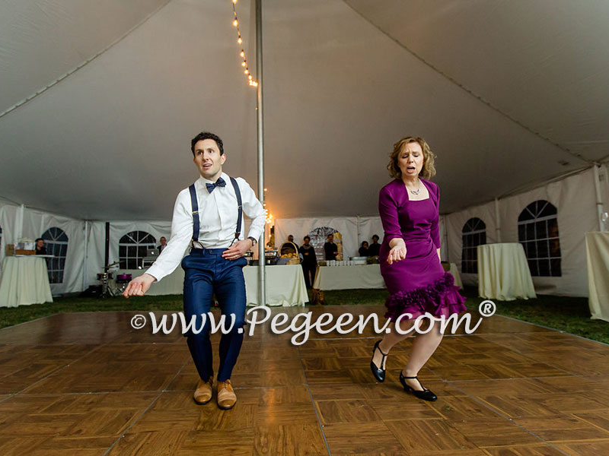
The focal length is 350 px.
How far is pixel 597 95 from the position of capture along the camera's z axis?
4133 millimetres

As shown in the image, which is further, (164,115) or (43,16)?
(164,115)

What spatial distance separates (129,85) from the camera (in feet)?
17.6

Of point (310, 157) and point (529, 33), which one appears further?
point (310, 157)

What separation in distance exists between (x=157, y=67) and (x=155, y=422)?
204 inches

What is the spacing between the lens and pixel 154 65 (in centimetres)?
519

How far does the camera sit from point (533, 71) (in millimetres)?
4230

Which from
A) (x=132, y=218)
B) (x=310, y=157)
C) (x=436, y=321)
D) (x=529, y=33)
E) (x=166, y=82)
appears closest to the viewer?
(x=436, y=321)

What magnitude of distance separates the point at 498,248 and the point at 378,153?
279 cm

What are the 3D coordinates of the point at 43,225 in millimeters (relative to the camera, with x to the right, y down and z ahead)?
(-6063, -63, 8086)

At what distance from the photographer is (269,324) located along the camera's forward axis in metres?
4.15

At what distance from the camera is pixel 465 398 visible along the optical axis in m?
1.71

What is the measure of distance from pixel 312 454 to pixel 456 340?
7.13 feet

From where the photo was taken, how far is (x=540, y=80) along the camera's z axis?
4.28 m

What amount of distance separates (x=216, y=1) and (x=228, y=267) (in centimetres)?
447

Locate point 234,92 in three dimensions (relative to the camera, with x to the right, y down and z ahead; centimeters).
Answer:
(-118, -229, 588)

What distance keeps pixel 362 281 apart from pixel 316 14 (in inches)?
236

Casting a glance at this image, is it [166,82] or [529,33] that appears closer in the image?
[529,33]

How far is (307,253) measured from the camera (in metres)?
7.60

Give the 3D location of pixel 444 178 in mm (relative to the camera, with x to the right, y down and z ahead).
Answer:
(2965, -1060, 7402)

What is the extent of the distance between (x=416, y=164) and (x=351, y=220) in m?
8.24

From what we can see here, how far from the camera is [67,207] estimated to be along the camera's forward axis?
26.7 ft

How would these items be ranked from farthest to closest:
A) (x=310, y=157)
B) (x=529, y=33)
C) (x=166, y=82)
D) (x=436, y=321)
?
(x=310, y=157), (x=166, y=82), (x=529, y=33), (x=436, y=321)
